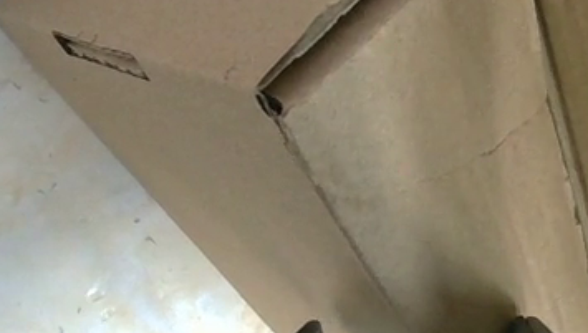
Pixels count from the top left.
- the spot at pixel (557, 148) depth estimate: 13 cm
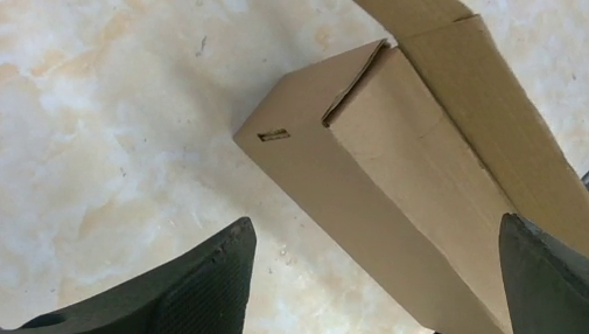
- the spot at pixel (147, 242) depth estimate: 25 cm
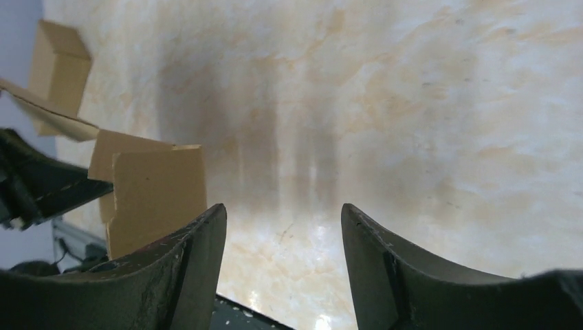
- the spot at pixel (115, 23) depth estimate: 44 cm
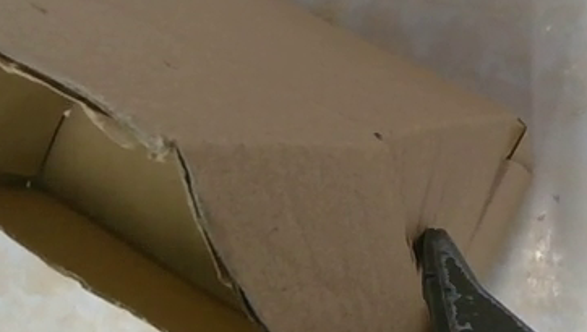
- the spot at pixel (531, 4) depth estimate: 22 cm
